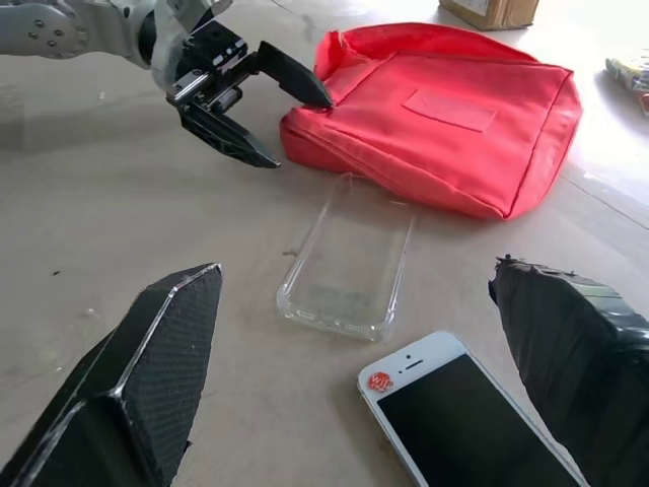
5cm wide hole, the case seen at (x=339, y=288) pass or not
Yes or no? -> No.
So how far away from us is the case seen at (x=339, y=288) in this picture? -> 22.7cm.
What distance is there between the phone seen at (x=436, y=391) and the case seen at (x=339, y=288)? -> 7.6cm.
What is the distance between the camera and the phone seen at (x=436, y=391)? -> 17.6cm.
